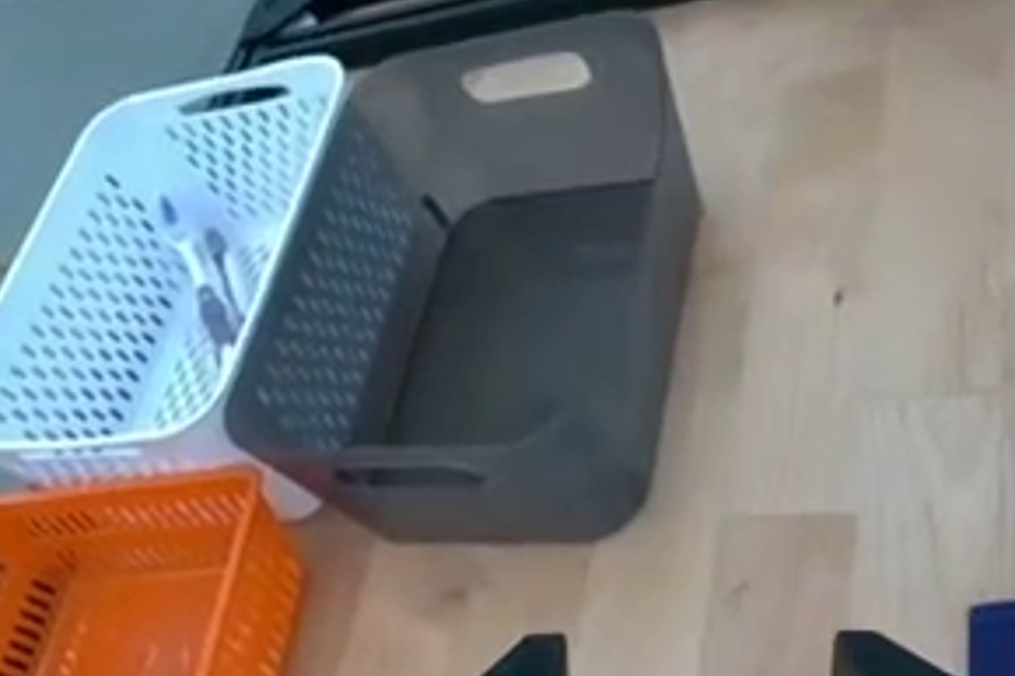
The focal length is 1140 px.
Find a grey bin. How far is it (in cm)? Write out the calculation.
Location: (449, 390)
Opposite edges: (296, 237), (682, 307)
Span in pixels = sqrt((682 - 296)^2 + (307 - 237)^2) = 392 px
Actual span: about 15.2 cm
Depth = focal length * actual span / span in pixels = 1140 * 15.2 / 392 = 44.2 cm
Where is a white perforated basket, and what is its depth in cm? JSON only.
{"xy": [82, 397], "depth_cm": 50.9}
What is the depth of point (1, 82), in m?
2.672
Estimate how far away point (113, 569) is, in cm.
48.1
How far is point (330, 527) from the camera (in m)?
0.459
